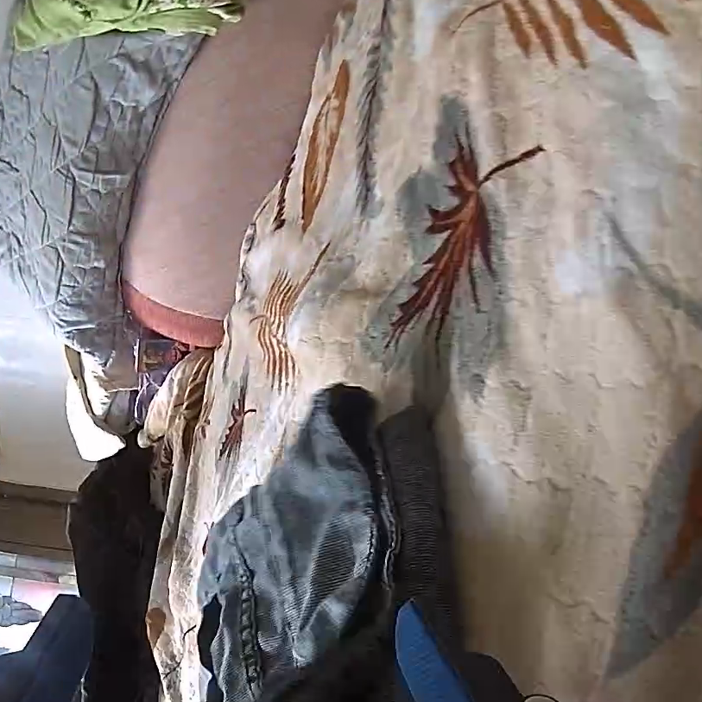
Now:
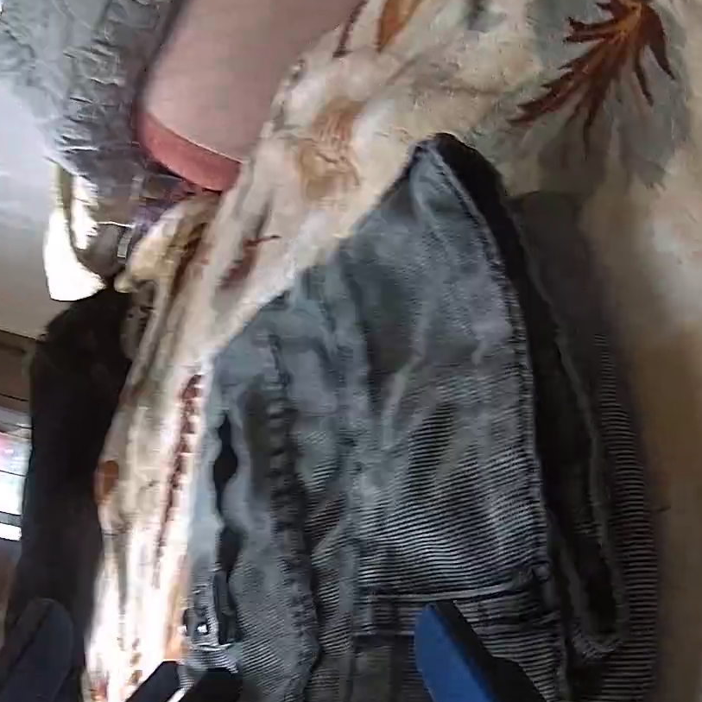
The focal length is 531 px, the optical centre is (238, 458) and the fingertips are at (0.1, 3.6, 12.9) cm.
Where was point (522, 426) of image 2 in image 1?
[381, 619]
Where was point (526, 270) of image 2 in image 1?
[382, 499]
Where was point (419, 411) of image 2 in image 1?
[321, 606]
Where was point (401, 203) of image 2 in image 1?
[305, 449]
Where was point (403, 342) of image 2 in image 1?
[311, 556]
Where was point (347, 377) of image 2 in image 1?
[281, 578]
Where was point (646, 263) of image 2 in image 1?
[469, 471]
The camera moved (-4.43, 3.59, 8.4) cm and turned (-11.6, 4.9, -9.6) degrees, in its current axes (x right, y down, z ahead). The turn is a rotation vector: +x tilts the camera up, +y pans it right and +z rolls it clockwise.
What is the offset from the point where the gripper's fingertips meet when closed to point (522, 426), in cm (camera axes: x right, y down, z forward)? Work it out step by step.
In image 1: (381, 619)
Lens distortion: too large to triangulate
Depth by eye: about 11.7 cm
Right of the camera: about 7.0 cm
Down from the camera: about -0.8 cm
From the fingertips = (right, down, depth) - fingertips = (7.0, -0.8, 11.7) - (0.1, 3.6, 12.9) = (6.9, -4.4, -1.2) cm
If I closed now, would that point be between the fingertips? no
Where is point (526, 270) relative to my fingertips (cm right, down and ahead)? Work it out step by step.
In image 1: (382, 499)
Lens distortion: too large to triangulate
Depth by eye: about 13.1 cm
Right of the camera: about 8.4 cm
Down from the camera: about -5.5 cm
From the fingertips = (right, down, depth) - fingertips = (8.4, -5.5, 13.1) - (0.1, 3.6, 12.9) = (8.3, -9.1, 0.2) cm
If I closed now, would that point be between the fingertips? no
